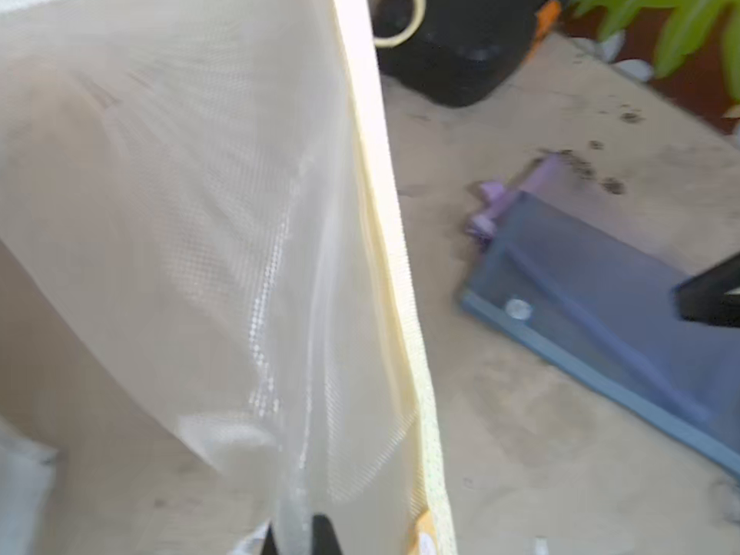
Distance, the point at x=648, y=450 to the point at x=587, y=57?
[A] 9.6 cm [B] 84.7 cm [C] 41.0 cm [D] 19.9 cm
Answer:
[C] 41.0 cm
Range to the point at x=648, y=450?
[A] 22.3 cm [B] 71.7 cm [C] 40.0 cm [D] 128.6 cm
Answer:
[C] 40.0 cm
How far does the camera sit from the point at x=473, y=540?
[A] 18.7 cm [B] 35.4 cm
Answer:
[B] 35.4 cm
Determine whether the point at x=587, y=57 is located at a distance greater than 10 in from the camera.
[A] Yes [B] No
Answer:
[A] Yes
